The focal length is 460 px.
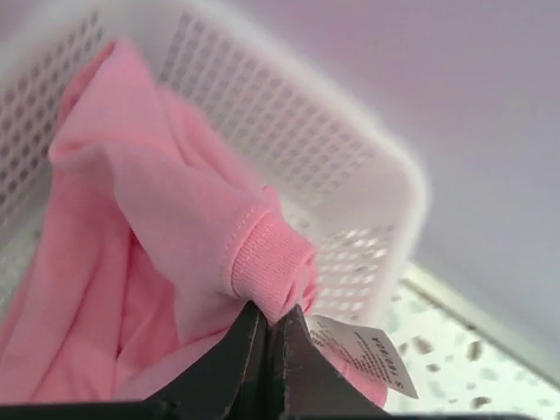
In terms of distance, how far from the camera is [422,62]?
26.0 centimetres

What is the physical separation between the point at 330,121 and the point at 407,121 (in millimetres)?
52

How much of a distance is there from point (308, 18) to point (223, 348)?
229 millimetres

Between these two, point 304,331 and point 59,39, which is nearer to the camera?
point 304,331

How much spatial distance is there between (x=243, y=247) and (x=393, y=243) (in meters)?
0.198

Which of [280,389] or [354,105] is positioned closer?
[280,389]

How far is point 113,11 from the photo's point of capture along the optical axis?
11.83 inches

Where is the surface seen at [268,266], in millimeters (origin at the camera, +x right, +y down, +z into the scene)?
(-3, 16, 128)

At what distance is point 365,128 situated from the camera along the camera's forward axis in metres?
0.313

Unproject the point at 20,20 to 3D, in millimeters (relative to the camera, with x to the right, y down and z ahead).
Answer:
(-141, -103, 262)

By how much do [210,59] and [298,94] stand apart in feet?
0.221

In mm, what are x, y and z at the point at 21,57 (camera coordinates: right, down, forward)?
(-138, -82, 256)

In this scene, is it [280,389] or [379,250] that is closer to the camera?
[280,389]

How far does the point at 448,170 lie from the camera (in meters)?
0.320

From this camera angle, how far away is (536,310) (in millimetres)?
409

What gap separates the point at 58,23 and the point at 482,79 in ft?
0.781

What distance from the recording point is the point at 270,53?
11.93 inches

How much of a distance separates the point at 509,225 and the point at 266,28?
0.221 meters

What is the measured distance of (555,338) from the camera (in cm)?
43.4

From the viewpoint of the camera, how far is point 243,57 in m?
0.311

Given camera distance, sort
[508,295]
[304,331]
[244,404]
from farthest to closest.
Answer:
[508,295] → [304,331] → [244,404]

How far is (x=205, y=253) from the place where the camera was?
0.136m

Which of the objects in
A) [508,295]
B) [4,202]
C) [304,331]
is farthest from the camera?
[508,295]
